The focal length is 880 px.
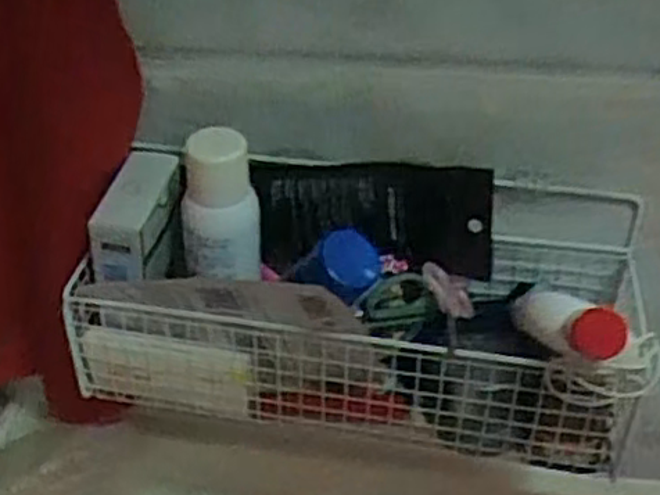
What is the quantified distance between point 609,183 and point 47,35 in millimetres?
322

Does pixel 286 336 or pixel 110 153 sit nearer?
pixel 286 336

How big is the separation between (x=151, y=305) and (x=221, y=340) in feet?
0.141

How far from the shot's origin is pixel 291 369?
0.488 m

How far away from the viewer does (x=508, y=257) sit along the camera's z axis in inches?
21.13

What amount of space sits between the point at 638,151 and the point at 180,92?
10.45 inches

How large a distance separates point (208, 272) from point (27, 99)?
0.153m

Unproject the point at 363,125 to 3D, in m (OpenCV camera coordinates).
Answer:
(0.020, -0.072, 0.523)

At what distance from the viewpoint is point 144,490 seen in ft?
2.246

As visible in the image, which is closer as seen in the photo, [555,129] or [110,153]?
[555,129]

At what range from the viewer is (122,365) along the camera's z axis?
510mm

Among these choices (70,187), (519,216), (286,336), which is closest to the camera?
(286,336)

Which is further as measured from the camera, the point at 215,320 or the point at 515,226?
the point at 515,226

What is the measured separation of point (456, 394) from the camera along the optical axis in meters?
0.475

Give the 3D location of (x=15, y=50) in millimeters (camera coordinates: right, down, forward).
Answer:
(-179, -112, 492)

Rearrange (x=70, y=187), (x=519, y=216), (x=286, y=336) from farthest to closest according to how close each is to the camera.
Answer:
(x=70, y=187), (x=519, y=216), (x=286, y=336)

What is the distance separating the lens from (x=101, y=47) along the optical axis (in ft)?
1.518

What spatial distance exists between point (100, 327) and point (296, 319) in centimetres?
12.4

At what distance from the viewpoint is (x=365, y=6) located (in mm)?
456

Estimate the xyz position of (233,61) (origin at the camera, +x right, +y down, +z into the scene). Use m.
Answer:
(-0.054, -0.104, 0.490)

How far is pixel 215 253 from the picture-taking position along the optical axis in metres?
0.502

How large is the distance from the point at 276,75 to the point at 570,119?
0.537 feet

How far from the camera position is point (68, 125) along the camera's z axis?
53.4 cm
